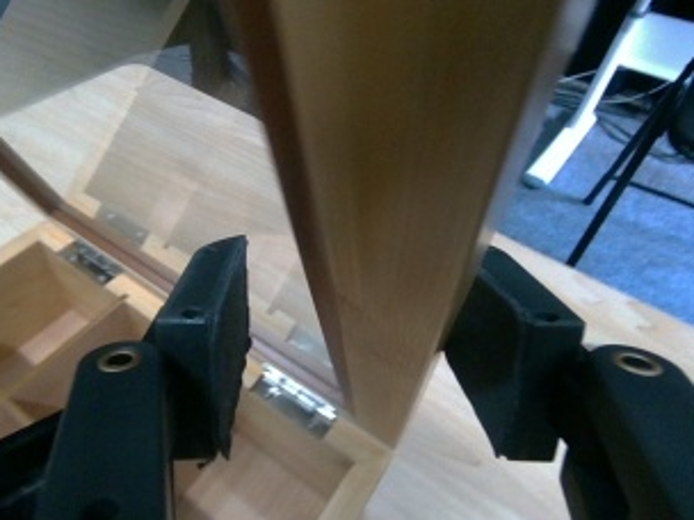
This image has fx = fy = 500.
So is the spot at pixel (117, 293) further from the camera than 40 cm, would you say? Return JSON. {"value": false}
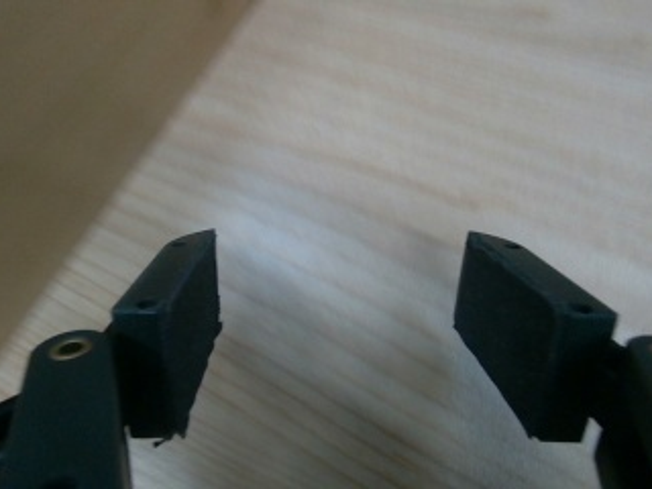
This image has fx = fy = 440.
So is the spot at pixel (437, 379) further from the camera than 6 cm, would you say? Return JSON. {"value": true}
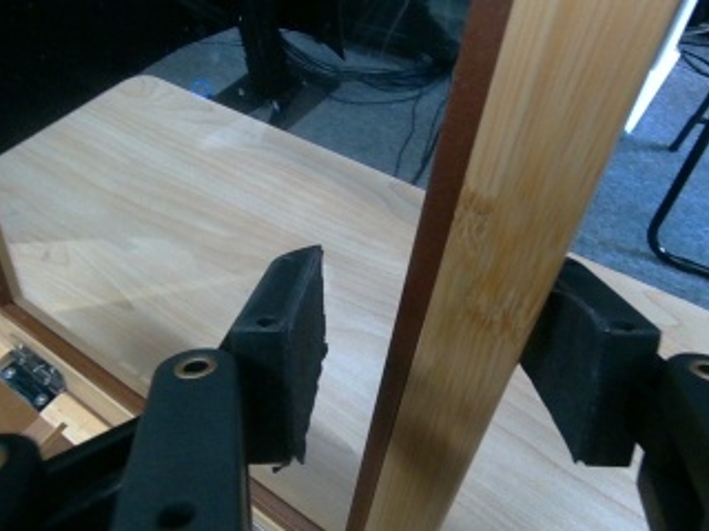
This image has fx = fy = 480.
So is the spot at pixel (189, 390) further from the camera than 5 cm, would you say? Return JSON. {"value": true}
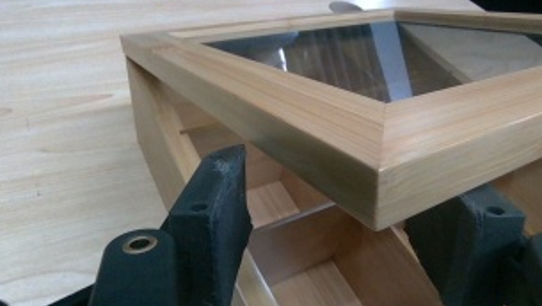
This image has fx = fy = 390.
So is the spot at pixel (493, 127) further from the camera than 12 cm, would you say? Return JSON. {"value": false}
